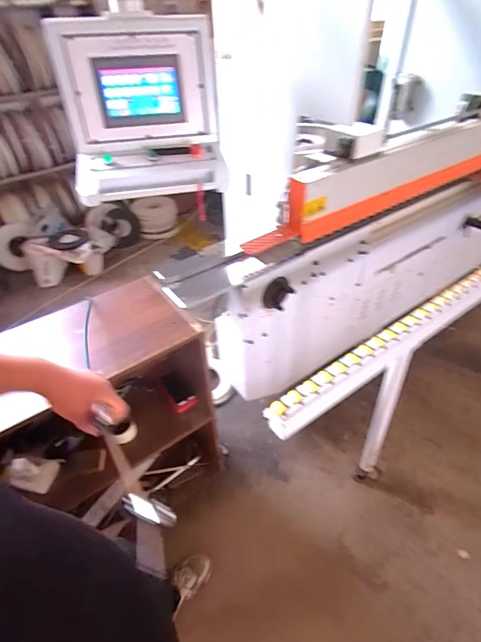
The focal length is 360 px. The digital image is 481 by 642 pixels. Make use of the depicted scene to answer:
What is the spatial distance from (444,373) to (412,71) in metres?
1.419

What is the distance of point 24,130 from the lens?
87.27 inches

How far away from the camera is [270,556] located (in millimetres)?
1396

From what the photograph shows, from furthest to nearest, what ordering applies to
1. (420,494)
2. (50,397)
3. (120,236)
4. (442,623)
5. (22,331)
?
(120,236) → (420,494) → (442,623) → (22,331) → (50,397)

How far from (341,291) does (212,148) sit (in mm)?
793

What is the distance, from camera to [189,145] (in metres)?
1.186

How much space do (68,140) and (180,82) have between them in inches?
62.07

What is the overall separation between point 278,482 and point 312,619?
1.505ft

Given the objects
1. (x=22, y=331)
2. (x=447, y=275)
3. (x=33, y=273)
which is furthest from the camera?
(x=33, y=273)

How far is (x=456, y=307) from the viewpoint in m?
1.083

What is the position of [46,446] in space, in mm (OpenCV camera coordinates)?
(-629, 404, 1167)

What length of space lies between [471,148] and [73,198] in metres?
2.388

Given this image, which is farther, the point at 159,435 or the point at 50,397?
the point at 159,435

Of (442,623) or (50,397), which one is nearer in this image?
(50,397)

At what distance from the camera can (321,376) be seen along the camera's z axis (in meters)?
0.856

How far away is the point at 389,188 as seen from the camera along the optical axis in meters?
1.402

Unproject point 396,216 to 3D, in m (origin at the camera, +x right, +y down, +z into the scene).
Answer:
(0.658, -0.442, 1.523)

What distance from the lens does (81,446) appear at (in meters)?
1.162

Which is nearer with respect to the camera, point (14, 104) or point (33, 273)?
point (14, 104)

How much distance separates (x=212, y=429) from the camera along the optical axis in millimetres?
1592

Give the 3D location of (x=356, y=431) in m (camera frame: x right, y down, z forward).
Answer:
(0.576, 0.546, 1.788)

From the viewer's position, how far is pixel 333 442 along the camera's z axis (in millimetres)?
1692

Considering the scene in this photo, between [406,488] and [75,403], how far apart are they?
4.742ft
